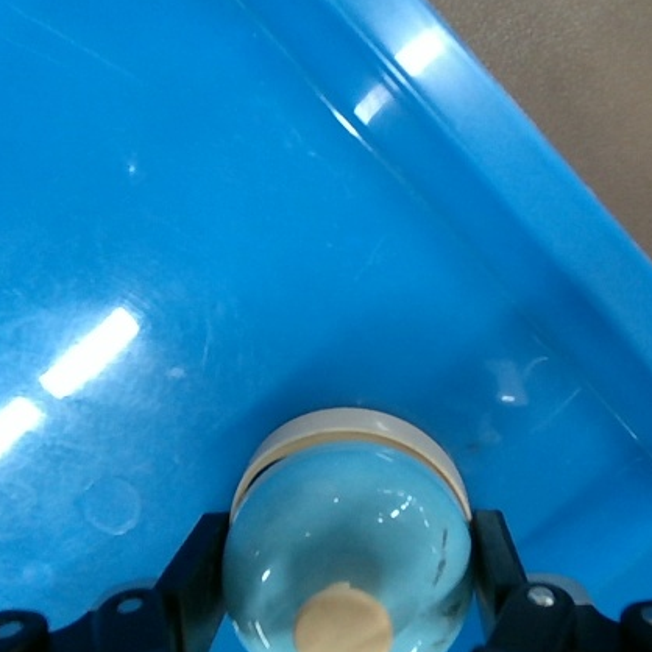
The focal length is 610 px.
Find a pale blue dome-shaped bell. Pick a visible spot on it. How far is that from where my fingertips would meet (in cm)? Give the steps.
Where the fingertips would meet: pixel (350, 537), depth ≈ 16.4 cm
Pale blue dome-shaped bell: pixel (350, 557), depth ≈ 11.8 cm
Forward = object depth − fingertip depth = 11.8 − 16.4 = -4.6 cm
Right of the fingertips ≈ 0.3 cm
Down from the fingertips ≈ -1.3 cm
Distance = √(forward² + right² + down²) = √((-4.6)² + 0.3² + (-1.3)²) = 4.8 cm
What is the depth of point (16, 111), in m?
0.142
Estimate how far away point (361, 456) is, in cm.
12.7
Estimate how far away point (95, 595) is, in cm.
16.3
